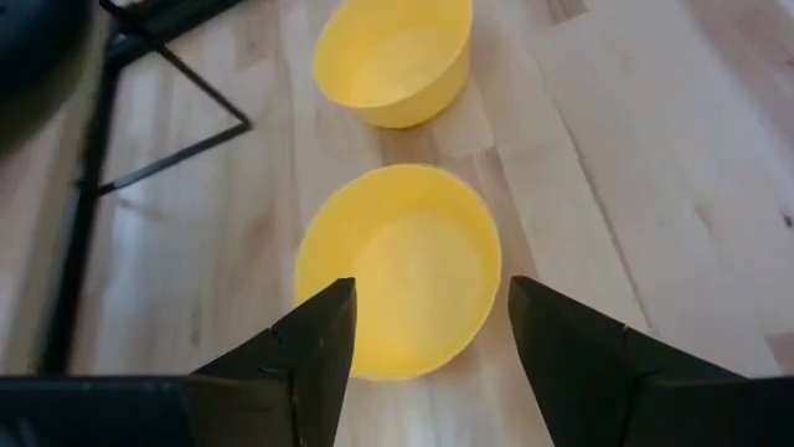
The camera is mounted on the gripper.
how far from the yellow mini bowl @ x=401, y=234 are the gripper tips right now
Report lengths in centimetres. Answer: 16.0 cm
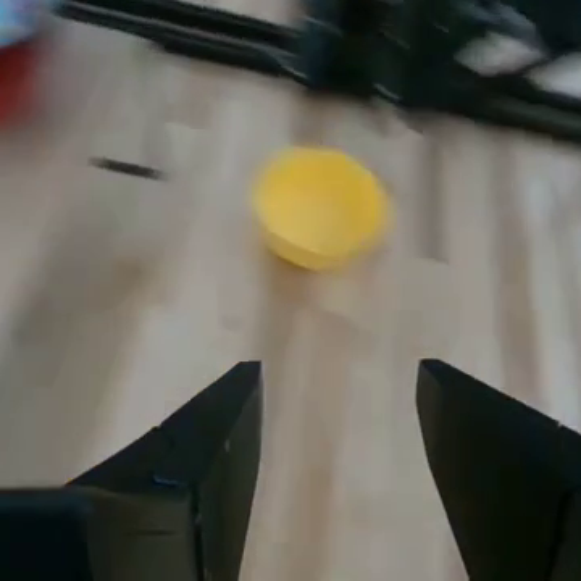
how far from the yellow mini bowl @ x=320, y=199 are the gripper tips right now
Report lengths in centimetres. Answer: 41.7 cm
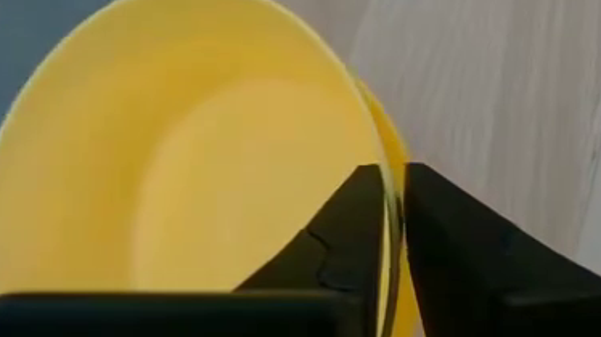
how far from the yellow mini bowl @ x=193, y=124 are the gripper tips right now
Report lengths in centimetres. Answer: 6.9 cm
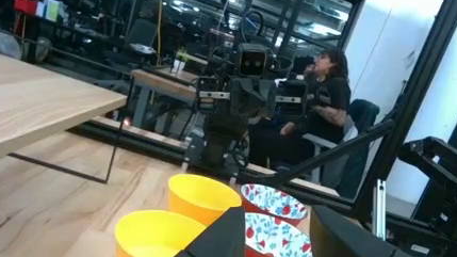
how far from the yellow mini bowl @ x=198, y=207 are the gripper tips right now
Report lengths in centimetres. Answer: 39.0 cm
